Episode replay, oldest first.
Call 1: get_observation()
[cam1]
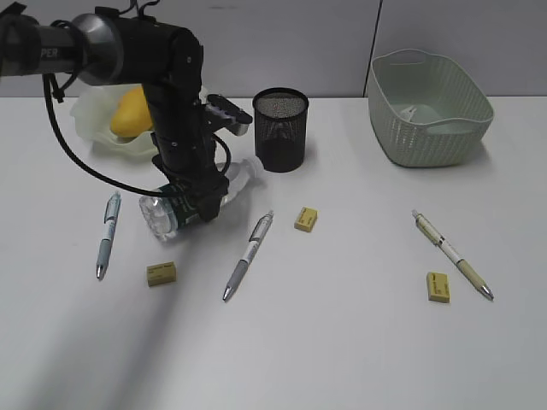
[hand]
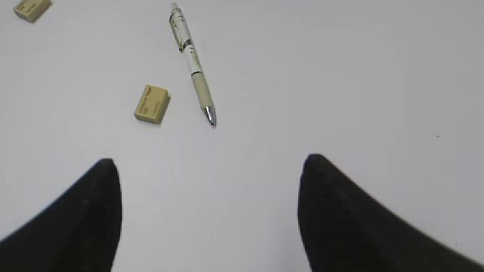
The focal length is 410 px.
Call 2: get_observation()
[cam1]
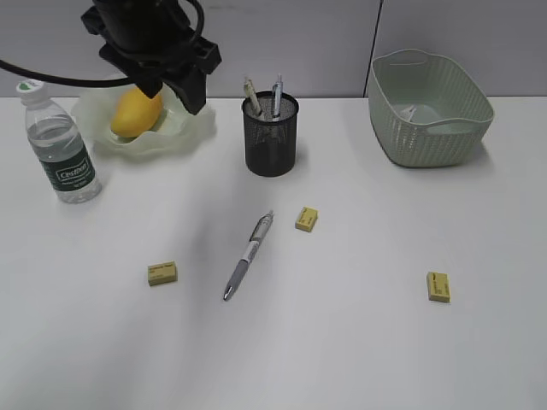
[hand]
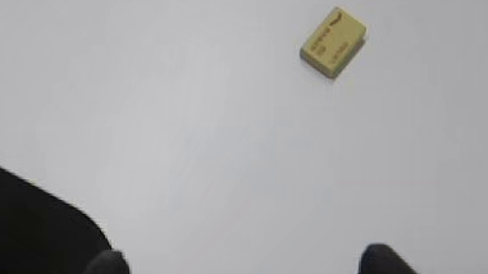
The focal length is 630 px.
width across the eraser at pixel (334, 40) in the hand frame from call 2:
3.4 centimetres
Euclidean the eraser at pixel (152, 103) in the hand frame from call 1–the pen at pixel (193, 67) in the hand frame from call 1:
5.4 centimetres
